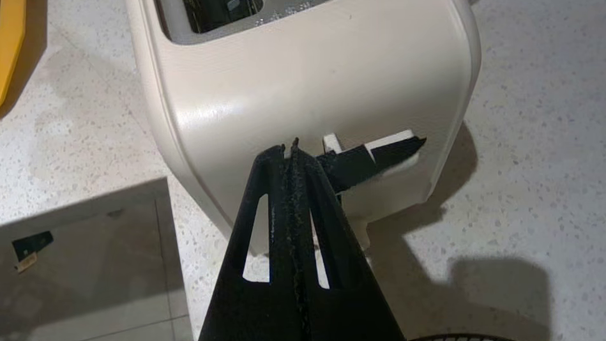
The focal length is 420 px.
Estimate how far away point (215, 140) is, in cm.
15.1
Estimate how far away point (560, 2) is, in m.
0.33
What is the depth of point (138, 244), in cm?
133.0
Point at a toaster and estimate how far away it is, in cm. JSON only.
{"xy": [338, 68], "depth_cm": 14.5}
